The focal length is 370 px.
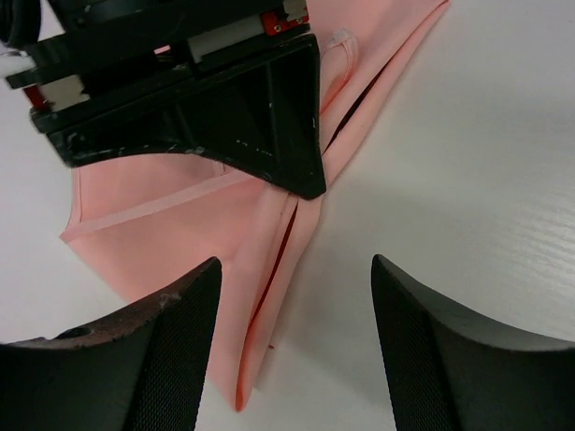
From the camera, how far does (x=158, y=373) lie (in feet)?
0.283

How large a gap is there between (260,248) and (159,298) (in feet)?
0.295

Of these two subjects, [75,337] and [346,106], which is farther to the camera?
[346,106]

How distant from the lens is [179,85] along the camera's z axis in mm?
118

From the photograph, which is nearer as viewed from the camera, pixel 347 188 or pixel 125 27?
pixel 125 27

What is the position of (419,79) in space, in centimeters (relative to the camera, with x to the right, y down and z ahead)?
(7.0, -7.2, 19.2)

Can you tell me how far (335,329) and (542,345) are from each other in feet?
0.425

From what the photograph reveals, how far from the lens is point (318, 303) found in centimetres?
19.3

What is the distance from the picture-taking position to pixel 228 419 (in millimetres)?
205

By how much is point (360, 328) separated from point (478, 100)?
0.126 m

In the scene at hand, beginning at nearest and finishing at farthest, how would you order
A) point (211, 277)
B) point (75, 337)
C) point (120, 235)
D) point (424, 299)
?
1. point (75, 337)
2. point (424, 299)
3. point (211, 277)
4. point (120, 235)

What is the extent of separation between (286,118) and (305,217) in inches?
2.30

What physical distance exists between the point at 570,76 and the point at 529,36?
0.028m

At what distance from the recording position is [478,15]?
0.603ft

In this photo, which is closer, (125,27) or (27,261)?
(125,27)

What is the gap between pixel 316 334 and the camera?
7.50 inches

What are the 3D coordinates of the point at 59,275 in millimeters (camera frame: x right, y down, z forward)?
(-193, 51, 312)

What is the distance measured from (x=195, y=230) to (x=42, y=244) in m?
0.187

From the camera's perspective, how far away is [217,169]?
24.5 cm

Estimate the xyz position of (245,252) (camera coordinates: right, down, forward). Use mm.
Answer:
(-22, 20, 196)

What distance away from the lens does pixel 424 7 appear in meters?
0.196

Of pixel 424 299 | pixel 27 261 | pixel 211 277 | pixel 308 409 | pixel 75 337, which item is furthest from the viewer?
pixel 27 261

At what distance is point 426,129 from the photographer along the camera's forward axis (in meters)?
0.185
